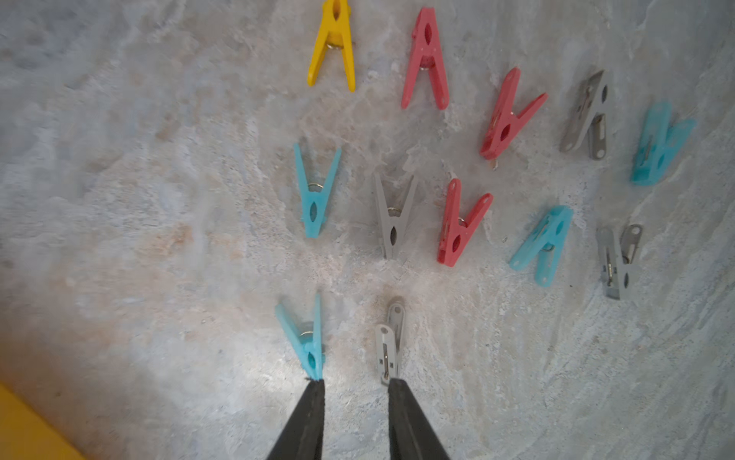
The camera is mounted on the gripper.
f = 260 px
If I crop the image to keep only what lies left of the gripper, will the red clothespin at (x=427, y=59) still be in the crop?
no

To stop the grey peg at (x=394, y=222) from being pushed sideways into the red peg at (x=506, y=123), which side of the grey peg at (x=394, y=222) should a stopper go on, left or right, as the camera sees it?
right

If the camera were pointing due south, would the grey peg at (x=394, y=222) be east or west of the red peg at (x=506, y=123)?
east

